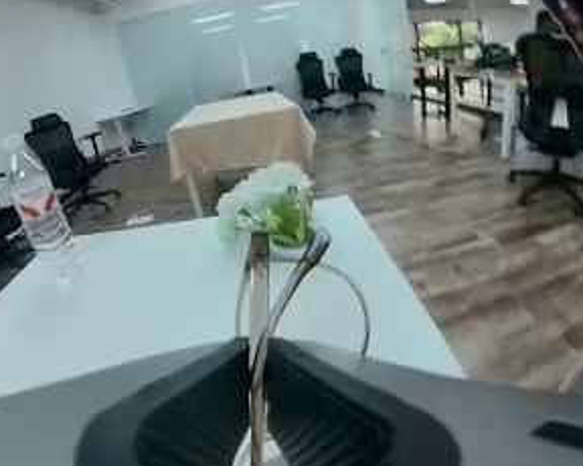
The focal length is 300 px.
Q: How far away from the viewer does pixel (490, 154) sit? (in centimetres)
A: 249.5 cm
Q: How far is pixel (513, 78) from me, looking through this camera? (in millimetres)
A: 1999 mm
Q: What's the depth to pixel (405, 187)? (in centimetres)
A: 225.8 cm
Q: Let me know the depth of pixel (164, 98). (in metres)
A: 4.886 m
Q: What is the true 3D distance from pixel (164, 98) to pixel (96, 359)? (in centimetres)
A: 567.3 cm
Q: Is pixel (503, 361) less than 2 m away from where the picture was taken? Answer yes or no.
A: yes
